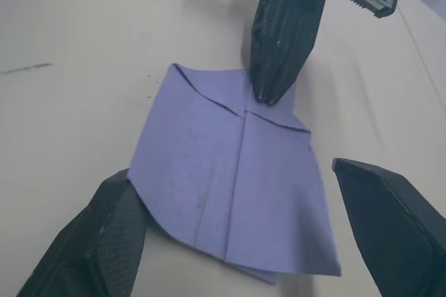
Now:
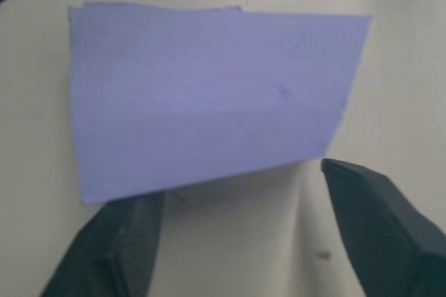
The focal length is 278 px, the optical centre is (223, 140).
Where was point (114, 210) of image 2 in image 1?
on the gripper
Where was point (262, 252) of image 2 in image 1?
out of view
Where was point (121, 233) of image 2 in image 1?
on the gripper
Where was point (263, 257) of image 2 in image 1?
out of view
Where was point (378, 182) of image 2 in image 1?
on the gripper
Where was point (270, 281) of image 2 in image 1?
out of view
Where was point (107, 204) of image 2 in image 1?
on the gripper
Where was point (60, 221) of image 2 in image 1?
out of view
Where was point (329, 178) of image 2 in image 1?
on the gripper
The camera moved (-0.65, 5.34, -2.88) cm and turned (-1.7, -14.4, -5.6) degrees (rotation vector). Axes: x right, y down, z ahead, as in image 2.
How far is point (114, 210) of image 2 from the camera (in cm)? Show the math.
In image 1: it moves with the camera, so can't triangulate
Depth: about 6.8 cm
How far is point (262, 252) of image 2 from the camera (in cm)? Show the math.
In image 1: out of view, so can't triangulate
Depth: about 10.4 cm
